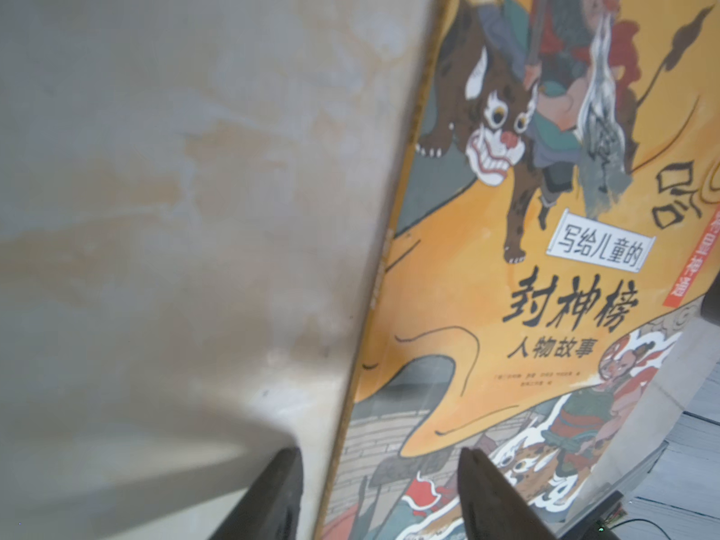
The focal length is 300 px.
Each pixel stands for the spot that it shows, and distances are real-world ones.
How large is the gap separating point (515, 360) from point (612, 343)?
75 mm

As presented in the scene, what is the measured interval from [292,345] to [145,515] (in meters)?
0.053

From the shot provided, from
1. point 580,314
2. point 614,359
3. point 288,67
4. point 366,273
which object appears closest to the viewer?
point 288,67

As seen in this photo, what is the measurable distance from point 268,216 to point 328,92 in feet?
0.080

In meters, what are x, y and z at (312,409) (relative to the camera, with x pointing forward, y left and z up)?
(0.084, 0.013, -0.037)

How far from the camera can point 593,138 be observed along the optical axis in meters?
0.088

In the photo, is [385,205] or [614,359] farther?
[614,359]

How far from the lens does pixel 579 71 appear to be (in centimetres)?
7.8

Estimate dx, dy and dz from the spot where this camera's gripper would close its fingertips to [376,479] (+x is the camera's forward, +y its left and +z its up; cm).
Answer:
(1.0, -0.3, -1.5)

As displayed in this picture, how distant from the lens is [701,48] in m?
0.095

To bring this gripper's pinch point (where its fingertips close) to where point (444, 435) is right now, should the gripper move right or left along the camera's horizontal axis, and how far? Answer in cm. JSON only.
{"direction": "right", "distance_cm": 3.0}

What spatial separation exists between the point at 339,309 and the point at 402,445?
58mm

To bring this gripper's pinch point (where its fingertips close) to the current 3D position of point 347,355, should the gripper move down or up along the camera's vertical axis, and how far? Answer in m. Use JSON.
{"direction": "up", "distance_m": 0.032}

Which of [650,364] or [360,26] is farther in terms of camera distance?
[650,364]

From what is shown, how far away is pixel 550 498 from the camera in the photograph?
0.651ft

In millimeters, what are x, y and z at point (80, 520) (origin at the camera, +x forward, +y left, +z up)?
(66, 61, -51)

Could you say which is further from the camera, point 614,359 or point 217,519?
point 614,359

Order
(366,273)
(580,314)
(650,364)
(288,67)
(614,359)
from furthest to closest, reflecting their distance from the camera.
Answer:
(650,364) → (614,359) → (580,314) → (366,273) → (288,67)

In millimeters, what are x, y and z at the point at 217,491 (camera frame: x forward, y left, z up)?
(81, 38, -56)

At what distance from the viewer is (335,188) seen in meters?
0.063

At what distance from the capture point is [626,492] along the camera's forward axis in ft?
1.518

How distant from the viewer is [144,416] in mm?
64

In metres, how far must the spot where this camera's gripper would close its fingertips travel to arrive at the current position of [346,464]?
0.008

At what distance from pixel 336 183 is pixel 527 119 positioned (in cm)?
5.3

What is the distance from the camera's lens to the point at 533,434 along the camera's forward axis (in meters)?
0.151

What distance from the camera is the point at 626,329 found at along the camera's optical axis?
14.8 centimetres

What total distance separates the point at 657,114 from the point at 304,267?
0.122 metres
